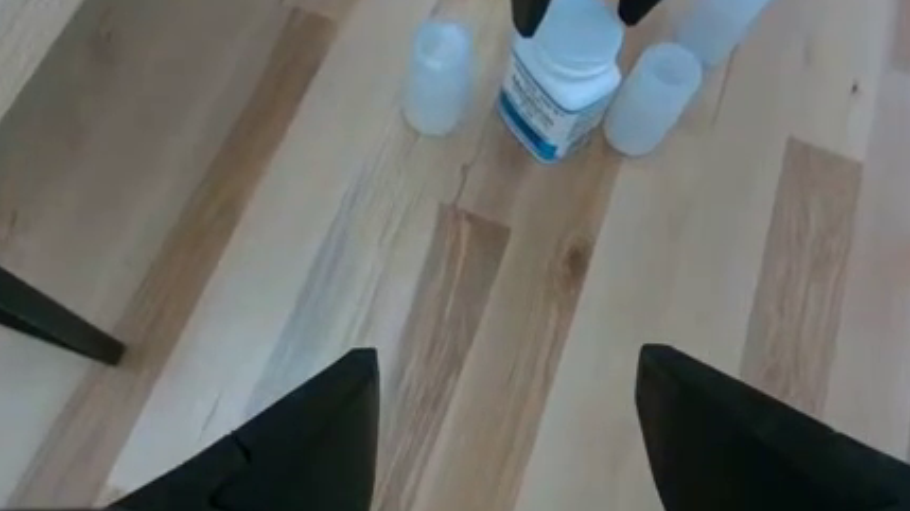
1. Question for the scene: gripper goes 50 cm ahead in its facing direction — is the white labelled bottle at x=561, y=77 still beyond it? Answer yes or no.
No
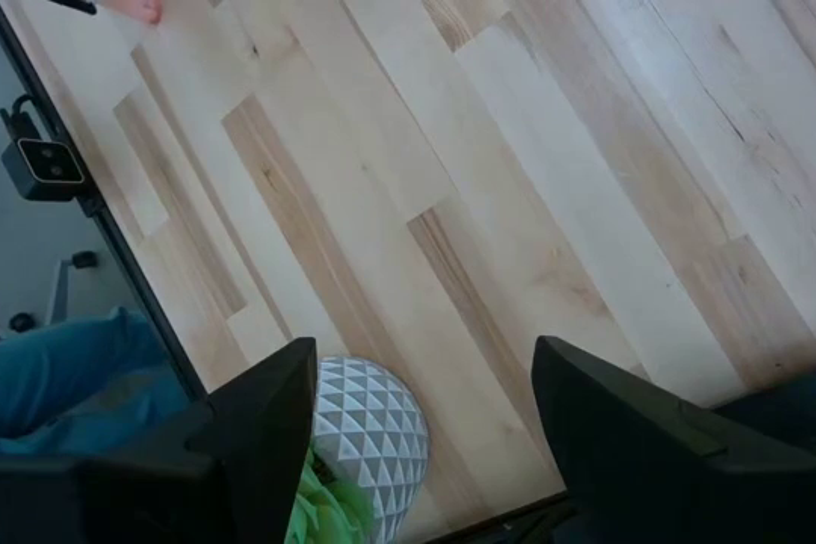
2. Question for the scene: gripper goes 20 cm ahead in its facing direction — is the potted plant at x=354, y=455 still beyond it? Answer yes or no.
No
